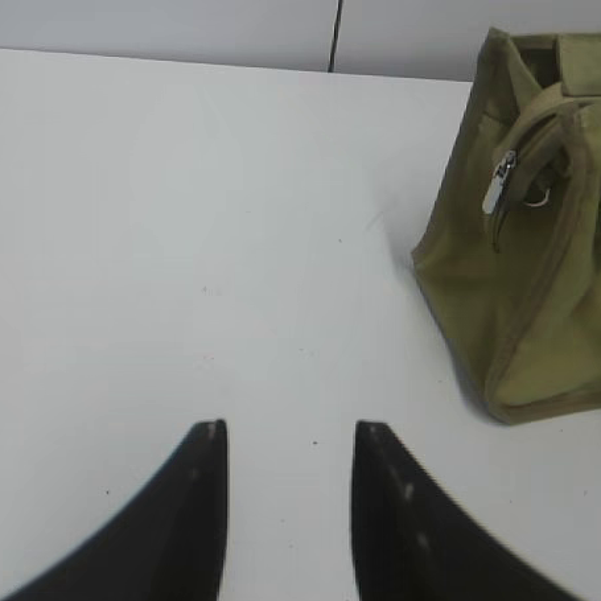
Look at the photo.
what's the in-plane offset to the zipper at column 529, row 132 from the tool tip's line
[inches] A rough figure will do. Positive means right and down.
(5, -1)

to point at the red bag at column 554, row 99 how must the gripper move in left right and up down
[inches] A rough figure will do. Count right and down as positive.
can't see any red bag

